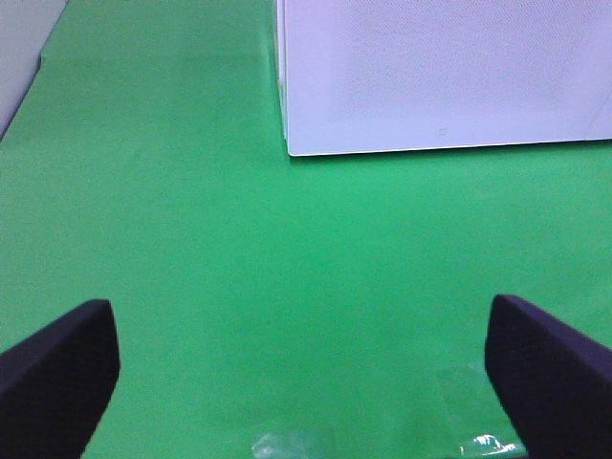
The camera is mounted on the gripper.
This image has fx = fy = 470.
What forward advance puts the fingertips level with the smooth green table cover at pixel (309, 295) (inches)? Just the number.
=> 10.6
